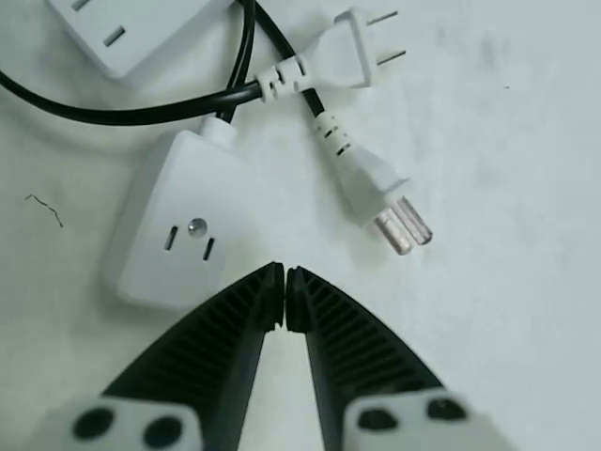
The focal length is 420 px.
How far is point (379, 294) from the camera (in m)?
0.148
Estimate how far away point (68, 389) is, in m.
0.136
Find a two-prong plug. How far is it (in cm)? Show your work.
Pixel: (372, 185)
Edges: (344, 193), (393, 170)
Apparent span = √((393 - 344)² + (193 - 170)²) = 54 px
Physical span ≈ 1.7 cm
Depth = focal length × physical span / apparent span = 420 × 1.7 / 54 = 13.2 cm
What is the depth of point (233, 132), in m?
0.125
